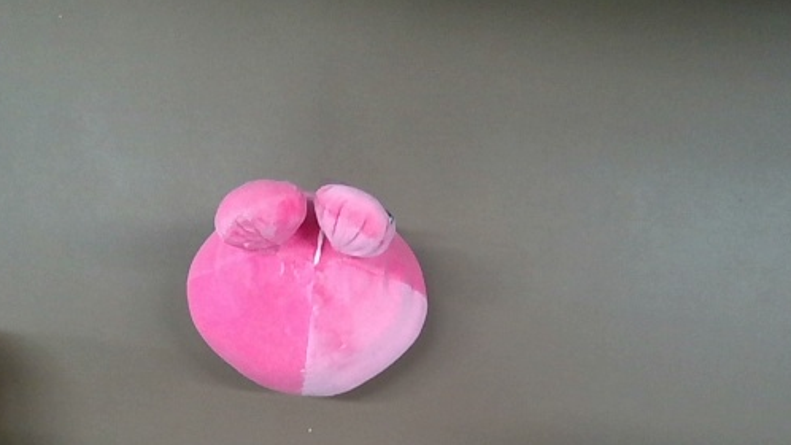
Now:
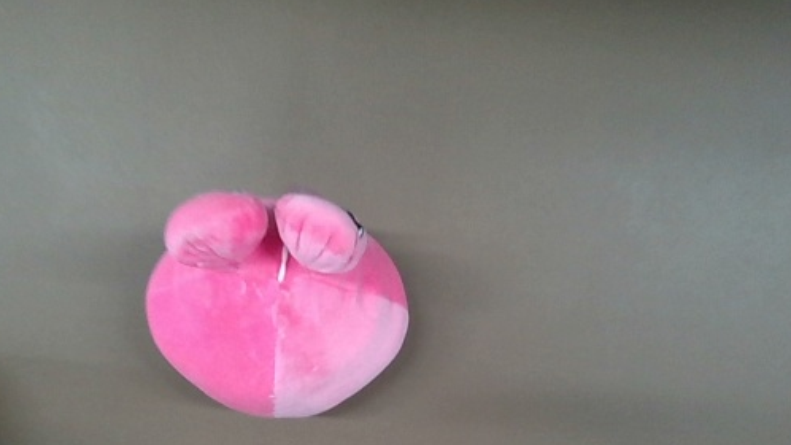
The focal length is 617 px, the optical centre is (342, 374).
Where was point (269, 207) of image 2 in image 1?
[308, 196]
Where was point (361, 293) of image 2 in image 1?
[387, 278]
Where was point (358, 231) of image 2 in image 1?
[388, 218]
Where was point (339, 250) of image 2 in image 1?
[372, 234]
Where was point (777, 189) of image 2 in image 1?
[769, 197]
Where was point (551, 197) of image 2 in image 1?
[561, 200]
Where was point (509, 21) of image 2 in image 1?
[524, 39]
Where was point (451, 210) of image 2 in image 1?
[468, 210]
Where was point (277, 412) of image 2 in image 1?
[305, 388]
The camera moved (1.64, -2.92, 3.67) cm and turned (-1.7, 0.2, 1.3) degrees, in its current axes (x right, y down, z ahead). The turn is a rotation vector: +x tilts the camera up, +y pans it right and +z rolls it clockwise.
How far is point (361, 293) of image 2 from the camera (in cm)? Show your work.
In image 1: (387, 278)
Lens distortion: small
Without the rotation = (387, 278) rotated by (1.7, -0.2, -1.3) degrees = (383, 258)
Shift in y = 258 - 293 = -35 px
Pixels from centre = 258 - 374 = -116 px
Depth = (focal length * move down - pixels from centre * move ahead) / shift = (617 * (-2.92) - (-116) * 3.67) / (-35) = (-1801.64 - (-425.72)) / (-35) = -1375.92 / (-35) = 39.3 cm
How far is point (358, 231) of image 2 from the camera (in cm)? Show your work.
In image 1: (388, 218)
Lens distortion: small
Without the rotation = (388, 218) rotated by (1.7, -0.2, -1.3) degrees = (382, 197)
Shift in y = 197 - 231 = -34 px
Pixels from centre = 197 - 374 = -177 px
Depth = (focal length * move down - pixels from centre * move ahead) / shift = (617 * (-2.92) - (-177) * 3.67) / (-34) = (-1801.64 - (-649.59)) / (-34) = -1152.05 / (-34) = 33.9 cm
